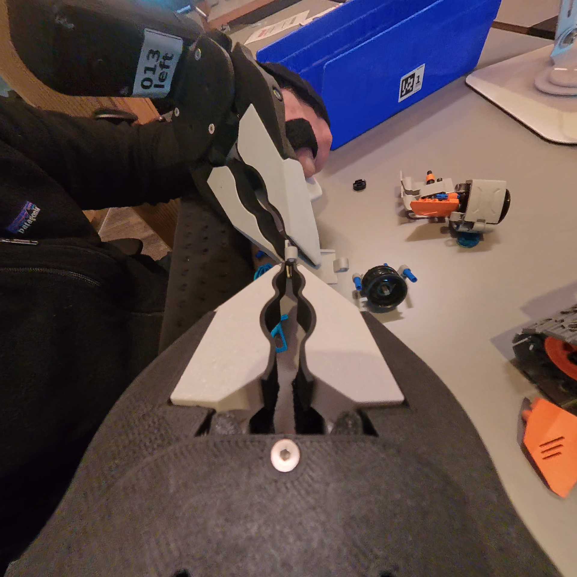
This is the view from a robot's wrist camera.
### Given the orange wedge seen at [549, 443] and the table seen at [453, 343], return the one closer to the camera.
The orange wedge is closer to the camera.

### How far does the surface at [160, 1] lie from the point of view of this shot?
Maybe 266.3 cm.

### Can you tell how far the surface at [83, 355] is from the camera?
Close to 23.2 cm.

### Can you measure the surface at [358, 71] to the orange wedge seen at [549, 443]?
My estimate is 38.4 cm.

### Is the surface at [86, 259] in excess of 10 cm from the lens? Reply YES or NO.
YES

